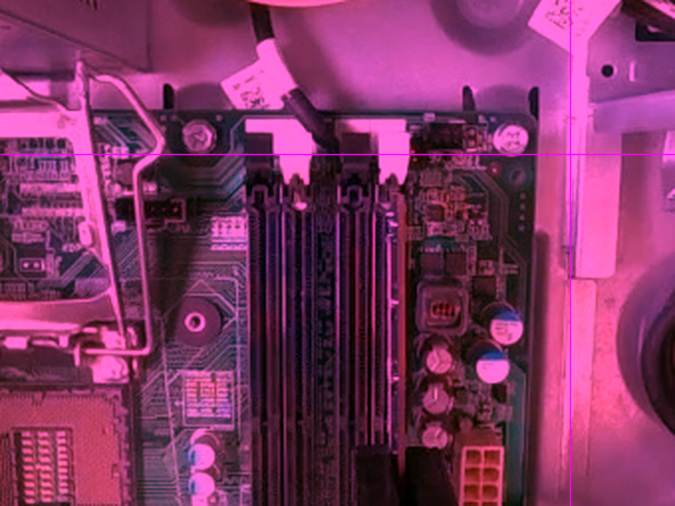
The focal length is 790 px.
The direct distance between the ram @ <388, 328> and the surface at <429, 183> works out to 3.5cm.
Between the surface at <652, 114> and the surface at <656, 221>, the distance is 5.9cm.
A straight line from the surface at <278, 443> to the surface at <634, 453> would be 9.7cm long.
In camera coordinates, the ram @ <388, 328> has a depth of 17.9cm.
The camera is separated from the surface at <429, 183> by 18.3cm.
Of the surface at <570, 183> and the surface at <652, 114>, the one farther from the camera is the surface at <570, 183>.
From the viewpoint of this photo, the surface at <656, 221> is 20.0cm away.
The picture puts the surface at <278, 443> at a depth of 18.6cm.
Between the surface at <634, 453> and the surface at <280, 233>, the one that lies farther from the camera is the surface at <634, 453>.
